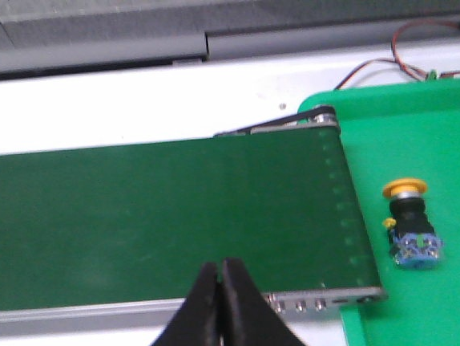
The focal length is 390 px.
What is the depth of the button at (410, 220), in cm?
30.1
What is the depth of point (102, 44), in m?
0.406
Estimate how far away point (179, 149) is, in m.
0.317
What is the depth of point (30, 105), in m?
0.439
